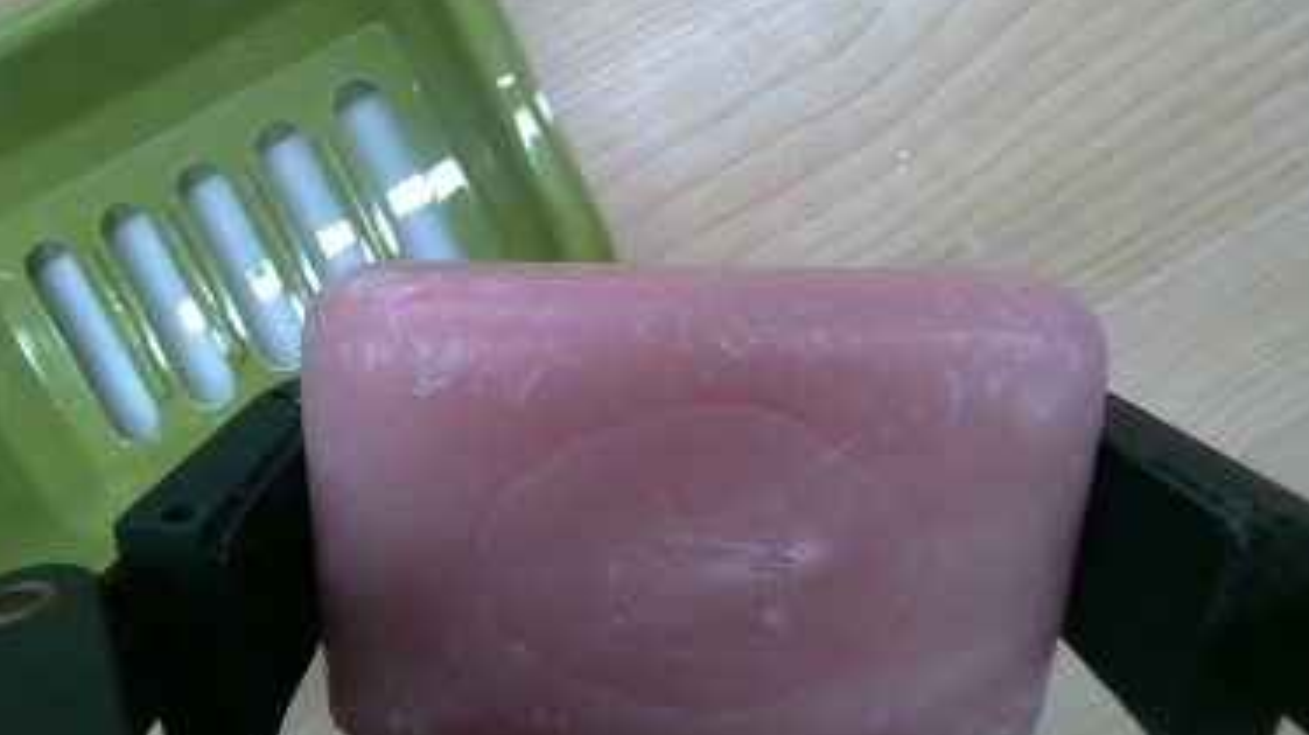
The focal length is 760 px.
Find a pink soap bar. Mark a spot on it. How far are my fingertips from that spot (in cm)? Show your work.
Where the fingertips would meet: at (663, 413), depth ≈ 11.2 cm
Pink soap bar: at (701, 488), depth ≈ 7.1 cm
Ahead = object depth - fingertip depth = 7.1 - 11.2 = -4.1 cm
Right of the fingertips ≈ 0.0 cm
Down from the fingertips ≈ 0.6 cm
Straight-line distance = √(ahead² + right² + down²) = √((-4.1)² + 0.0² + 0.6²) = 4.1 cm
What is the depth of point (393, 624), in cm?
7.6
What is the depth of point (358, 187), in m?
0.149
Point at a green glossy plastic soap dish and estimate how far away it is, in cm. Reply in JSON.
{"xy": [180, 145], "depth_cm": 14.7}
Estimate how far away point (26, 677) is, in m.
0.056
